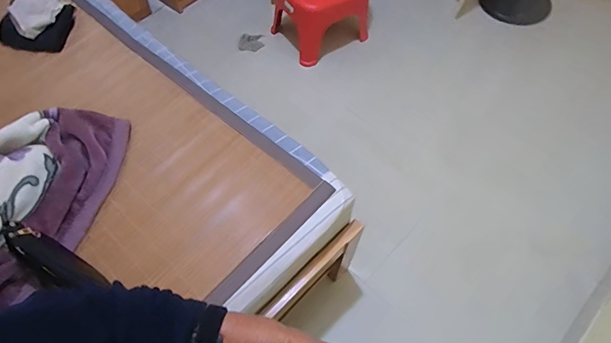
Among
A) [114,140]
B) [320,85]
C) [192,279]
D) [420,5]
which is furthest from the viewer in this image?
[420,5]

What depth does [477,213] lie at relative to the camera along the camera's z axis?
185.3 centimetres

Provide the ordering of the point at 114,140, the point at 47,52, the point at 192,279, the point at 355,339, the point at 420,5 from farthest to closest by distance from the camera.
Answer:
the point at 420,5 > the point at 355,339 > the point at 47,52 > the point at 114,140 > the point at 192,279

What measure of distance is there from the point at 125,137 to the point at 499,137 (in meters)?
1.609

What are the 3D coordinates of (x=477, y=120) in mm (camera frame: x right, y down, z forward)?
(798, -241, 1973)

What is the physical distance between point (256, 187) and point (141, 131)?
1.470 feet

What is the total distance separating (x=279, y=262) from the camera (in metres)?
1.021

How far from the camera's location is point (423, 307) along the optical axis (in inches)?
72.61

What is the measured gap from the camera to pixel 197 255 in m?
1.008

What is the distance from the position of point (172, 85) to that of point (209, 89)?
14.8 centimetres

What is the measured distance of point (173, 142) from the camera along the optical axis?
122.1 centimetres

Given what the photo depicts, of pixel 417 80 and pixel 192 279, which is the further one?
pixel 417 80

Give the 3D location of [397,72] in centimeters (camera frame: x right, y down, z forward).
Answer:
(46.8, -50.9, 212.6)

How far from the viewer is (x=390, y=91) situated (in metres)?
2.076

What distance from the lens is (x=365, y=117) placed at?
6.685 feet

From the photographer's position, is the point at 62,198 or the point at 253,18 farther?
the point at 253,18

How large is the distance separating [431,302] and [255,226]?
113.2cm

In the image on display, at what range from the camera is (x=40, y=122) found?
3.613ft

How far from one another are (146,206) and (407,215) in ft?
4.192

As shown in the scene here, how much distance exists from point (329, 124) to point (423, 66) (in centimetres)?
59.4

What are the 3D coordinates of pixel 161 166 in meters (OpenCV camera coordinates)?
(-0.436, -0.015, 1.165)

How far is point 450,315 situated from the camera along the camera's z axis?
1791mm

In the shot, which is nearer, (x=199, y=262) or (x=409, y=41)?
(x=199, y=262)
